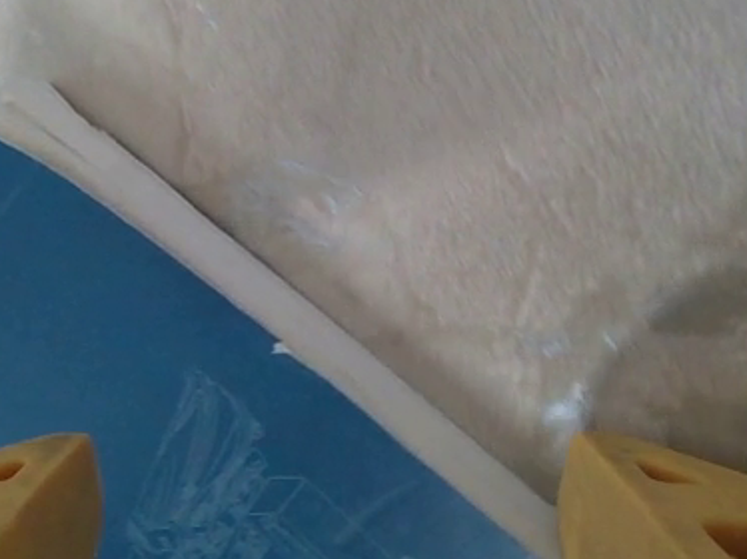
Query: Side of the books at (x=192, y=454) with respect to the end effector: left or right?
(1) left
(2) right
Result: (1)
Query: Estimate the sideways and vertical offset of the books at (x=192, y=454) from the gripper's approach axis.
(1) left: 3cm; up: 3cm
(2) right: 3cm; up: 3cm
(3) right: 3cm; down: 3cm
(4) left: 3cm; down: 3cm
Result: (4)
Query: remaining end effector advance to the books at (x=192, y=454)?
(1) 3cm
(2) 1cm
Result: (1)
